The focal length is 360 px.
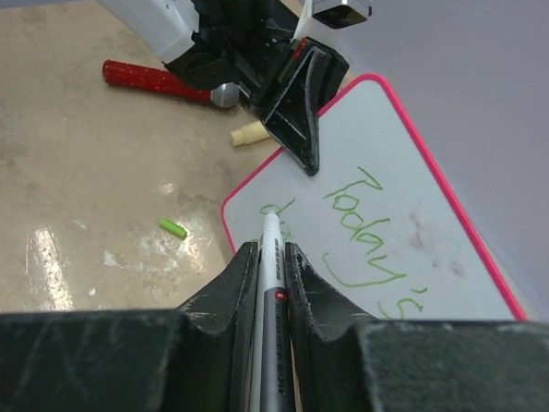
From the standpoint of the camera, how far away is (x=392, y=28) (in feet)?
2.236

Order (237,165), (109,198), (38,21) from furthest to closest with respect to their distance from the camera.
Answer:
1. (38,21)
2. (237,165)
3. (109,198)

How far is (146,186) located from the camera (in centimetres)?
56.0

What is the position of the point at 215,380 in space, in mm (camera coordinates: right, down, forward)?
(-9, 26, 53)

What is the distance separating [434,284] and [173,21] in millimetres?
375

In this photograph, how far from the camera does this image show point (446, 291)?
28.9 centimetres

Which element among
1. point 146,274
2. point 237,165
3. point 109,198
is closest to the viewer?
point 146,274

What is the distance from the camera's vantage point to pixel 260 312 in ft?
0.353

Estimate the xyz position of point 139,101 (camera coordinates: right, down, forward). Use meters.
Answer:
(-0.235, -0.183, 0.631)

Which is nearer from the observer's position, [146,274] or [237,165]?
[146,274]

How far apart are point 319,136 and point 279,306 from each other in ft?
0.936

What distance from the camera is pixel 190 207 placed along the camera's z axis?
0.558 metres

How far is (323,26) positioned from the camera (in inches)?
13.66

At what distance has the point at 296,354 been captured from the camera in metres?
0.082

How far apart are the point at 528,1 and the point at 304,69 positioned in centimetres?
35.2

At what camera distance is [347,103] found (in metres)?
0.348

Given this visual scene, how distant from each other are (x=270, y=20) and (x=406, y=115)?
188mm

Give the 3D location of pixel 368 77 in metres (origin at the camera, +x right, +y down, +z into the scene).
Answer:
(0.086, -0.118, 0.332)

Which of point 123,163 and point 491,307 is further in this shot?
point 123,163

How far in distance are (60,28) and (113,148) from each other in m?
0.294

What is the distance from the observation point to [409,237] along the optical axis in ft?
1.020

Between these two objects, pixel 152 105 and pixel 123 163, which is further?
pixel 152 105

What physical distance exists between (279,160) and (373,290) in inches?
6.91
